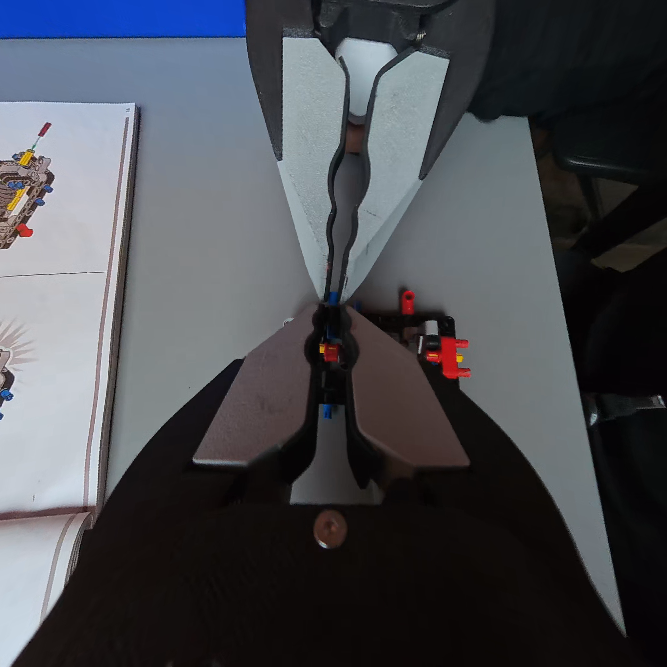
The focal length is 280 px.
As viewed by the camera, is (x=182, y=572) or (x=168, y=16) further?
(x=168, y=16)

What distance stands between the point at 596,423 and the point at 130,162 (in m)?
0.370

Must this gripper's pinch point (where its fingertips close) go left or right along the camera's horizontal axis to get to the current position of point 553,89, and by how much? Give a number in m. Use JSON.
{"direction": "right", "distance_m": 0.168}

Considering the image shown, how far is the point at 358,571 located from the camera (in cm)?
4.5

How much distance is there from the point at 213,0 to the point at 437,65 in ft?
0.709

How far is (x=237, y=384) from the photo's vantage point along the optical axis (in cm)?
8.5

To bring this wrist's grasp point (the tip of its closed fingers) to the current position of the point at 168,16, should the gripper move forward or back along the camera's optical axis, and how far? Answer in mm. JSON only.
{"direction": "forward", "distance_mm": 58}

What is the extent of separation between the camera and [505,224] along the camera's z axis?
20.6 centimetres

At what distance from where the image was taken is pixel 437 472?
6.3 centimetres

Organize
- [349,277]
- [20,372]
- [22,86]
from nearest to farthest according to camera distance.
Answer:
[349,277]
[20,372]
[22,86]

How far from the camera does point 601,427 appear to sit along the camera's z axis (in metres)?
0.193

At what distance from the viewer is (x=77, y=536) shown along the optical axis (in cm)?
13.1

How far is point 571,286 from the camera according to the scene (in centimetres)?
31.3

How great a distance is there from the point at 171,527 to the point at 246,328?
0.423 feet

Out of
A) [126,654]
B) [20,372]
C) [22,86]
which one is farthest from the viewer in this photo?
[22,86]

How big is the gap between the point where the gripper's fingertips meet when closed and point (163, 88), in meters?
0.222

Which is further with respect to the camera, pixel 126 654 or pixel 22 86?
pixel 22 86

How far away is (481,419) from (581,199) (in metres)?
1.438

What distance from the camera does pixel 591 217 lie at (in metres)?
0.987

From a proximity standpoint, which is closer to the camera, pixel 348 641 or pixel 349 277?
pixel 348 641

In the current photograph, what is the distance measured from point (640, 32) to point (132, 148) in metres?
0.356

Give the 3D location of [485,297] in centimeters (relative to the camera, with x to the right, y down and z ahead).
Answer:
(10.4, -2.5, 19.1)

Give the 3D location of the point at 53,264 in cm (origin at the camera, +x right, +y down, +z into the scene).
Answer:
(-17.0, -4.2, 17.0)

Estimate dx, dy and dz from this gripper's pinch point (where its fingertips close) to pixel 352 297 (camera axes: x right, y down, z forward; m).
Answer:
(0.013, -0.009, 0.032)

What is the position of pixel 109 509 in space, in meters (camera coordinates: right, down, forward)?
(-0.045, 0.035, 0.056)

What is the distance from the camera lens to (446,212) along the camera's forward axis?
0.672 ft
